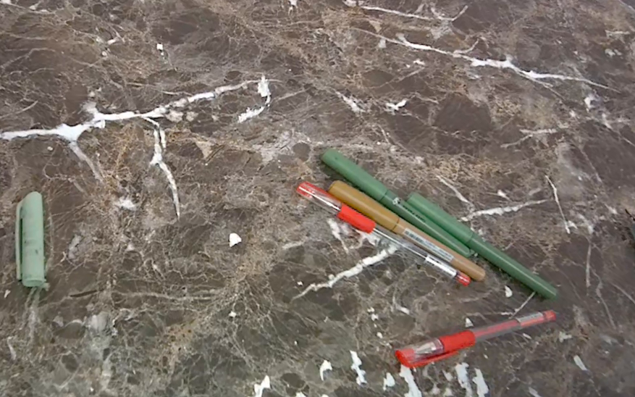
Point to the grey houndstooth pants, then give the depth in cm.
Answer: Not found.
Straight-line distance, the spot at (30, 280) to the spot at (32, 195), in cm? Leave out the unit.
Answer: 5.4
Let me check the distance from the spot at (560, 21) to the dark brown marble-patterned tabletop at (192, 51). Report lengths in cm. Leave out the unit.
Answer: 48.4
